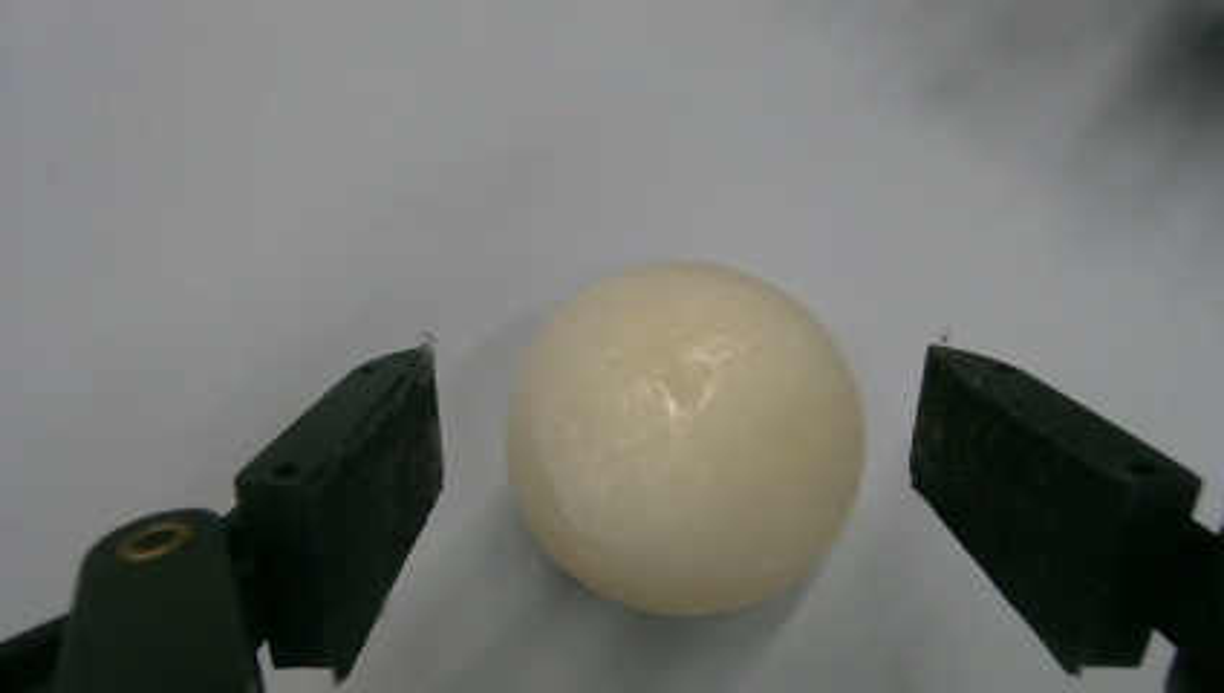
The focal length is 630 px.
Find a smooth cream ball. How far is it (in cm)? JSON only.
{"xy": [685, 425], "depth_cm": 10.9}
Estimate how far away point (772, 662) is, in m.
0.123
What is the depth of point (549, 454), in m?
0.109
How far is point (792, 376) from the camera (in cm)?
11.4
